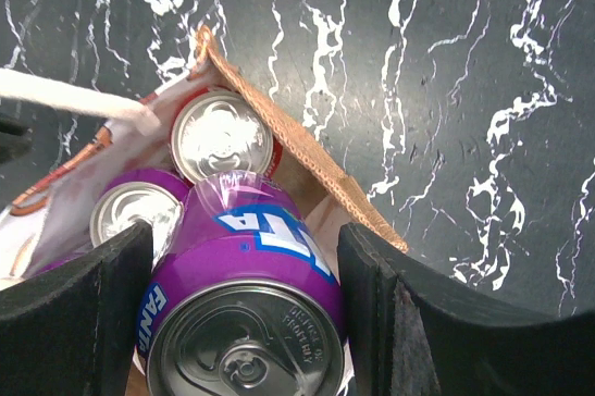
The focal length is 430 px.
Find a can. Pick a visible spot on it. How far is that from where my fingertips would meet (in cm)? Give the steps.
Where the fingertips would meet: at (248, 230), depth ≈ 14.9 cm
Can: at (243, 328), depth ≈ 11.3 cm
Ahead = object depth − fingertip depth = 11.3 − 14.9 = -3.6 cm
Right of the fingertips ≈ 0.1 cm
Down from the fingertips ≈ 2.2 cm
Total distance = √(ahead² + right² + down²) = √((-3.6)² + 0.1² + 2.2²) = 4.2 cm
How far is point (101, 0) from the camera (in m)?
0.328
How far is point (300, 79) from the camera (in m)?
0.337
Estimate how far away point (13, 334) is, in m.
0.061
